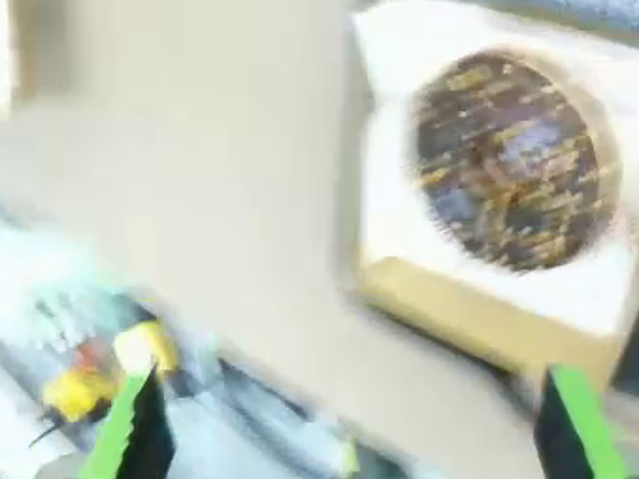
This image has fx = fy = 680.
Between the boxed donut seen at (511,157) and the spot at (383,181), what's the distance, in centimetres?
My estimate is 6.6 cm.

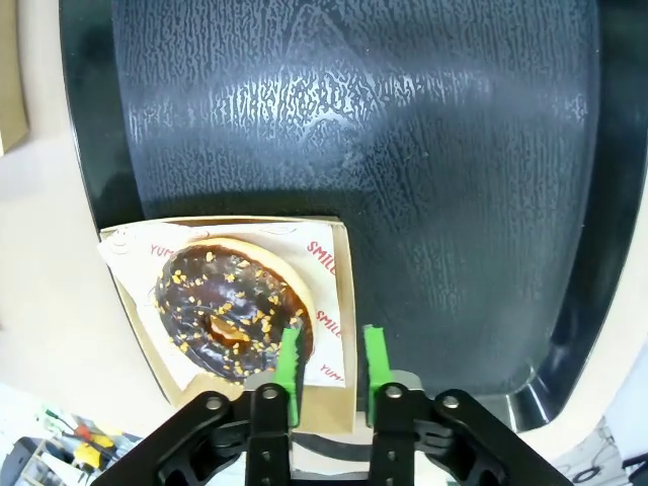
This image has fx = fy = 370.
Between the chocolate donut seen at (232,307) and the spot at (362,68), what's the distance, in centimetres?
My estimate is 12.5 cm.

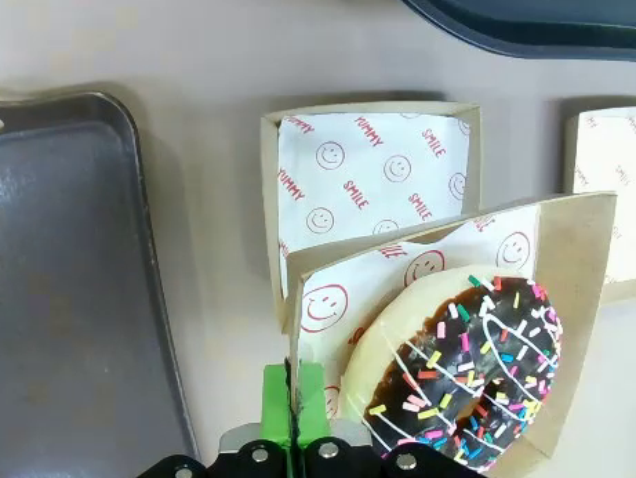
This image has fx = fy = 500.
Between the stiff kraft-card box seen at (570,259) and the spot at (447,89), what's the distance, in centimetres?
My estimate is 16.3 cm.

